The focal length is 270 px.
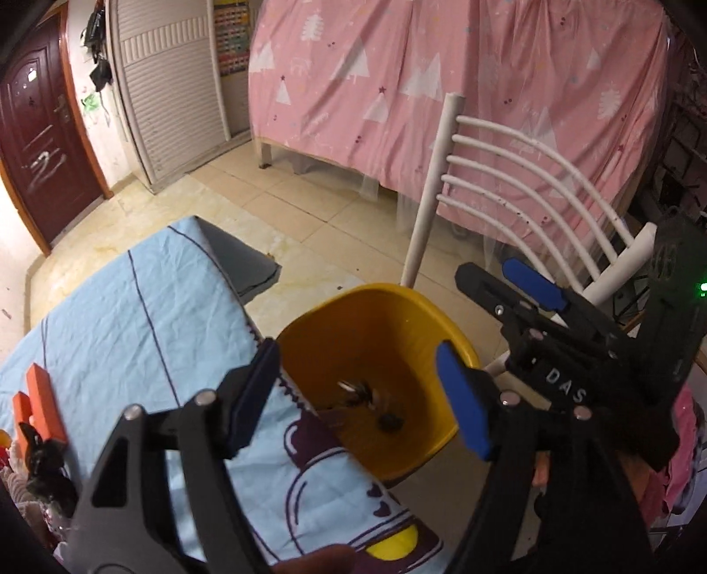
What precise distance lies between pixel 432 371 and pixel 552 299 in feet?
0.793

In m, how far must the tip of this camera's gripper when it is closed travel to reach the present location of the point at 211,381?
0.105

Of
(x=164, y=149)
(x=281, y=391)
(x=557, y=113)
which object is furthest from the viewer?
(x=164, y=149)

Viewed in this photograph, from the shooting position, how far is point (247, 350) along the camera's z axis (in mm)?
171

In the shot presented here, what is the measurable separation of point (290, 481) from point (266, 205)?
1.515 meters

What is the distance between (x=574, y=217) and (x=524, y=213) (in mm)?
758

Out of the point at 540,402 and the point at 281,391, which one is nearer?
the point at 281,391

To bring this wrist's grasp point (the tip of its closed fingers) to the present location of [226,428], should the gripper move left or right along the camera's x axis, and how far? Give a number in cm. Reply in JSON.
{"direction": "left", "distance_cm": 3.6}

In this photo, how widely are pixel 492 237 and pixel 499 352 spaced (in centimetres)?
47.6

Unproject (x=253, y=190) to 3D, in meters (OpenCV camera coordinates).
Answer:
(-0.641, -0.554, 1.546)

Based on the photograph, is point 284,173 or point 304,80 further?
point 284,173

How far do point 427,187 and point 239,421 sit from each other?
0.443 meters

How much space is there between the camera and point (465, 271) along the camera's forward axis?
0.146 metres

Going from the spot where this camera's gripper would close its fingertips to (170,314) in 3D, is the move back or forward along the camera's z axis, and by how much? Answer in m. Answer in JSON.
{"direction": "forward", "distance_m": 0.052}

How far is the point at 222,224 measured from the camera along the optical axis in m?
1.341

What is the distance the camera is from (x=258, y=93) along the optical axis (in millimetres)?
1260

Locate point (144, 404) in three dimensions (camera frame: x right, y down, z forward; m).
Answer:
(-0.152, 0.090, 0.135)

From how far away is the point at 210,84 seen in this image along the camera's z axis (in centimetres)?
140.5

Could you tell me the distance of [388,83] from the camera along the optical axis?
946mm

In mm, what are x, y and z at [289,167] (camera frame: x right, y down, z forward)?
(-462, -760, 1709)

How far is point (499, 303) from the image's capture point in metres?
0.122

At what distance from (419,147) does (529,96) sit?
539 millimetres

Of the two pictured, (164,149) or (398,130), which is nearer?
(398,130)

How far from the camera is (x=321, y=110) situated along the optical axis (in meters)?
1.168

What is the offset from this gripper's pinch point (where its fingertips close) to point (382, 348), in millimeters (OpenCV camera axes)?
(41, 79, 309)

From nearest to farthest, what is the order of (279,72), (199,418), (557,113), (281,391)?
(199,418), (281,391), (557,113), (279,72)

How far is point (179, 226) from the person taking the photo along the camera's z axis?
24.4 cm
